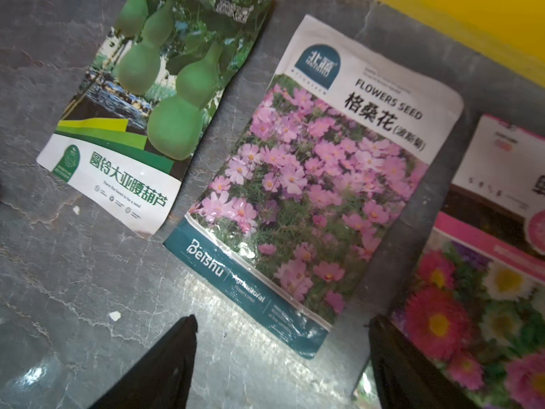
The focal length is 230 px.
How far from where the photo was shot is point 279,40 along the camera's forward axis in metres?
0.154

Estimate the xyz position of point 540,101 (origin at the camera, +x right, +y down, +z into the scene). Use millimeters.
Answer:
(151, -54, 123)

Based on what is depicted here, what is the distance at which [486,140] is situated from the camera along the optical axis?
0.126 metres

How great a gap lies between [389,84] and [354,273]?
0.107 metres

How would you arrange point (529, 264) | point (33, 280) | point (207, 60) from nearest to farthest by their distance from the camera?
point (529, 264), point (207, 60), point (33, 280)

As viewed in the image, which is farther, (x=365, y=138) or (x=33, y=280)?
(x=33, y=280)

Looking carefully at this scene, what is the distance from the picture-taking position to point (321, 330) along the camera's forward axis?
13.6cm

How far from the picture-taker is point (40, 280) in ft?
0.589

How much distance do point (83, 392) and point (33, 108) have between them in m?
0.208

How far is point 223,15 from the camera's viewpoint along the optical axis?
161 mm

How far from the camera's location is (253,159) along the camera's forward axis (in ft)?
0.474

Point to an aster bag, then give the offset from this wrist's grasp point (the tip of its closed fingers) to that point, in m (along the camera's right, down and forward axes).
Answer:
(522, 283), offset (0.131, -0.009, 0.024)

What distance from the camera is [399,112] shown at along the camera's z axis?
0.133 metres

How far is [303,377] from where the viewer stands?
13.9cm

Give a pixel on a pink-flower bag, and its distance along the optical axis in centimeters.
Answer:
[309,191], 14.0 centimeters

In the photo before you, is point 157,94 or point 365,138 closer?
point 365,138

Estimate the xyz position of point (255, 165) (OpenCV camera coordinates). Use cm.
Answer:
(-1.0, -2.3, 14.4)

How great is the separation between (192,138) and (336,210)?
0.106m

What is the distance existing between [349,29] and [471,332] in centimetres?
18.2
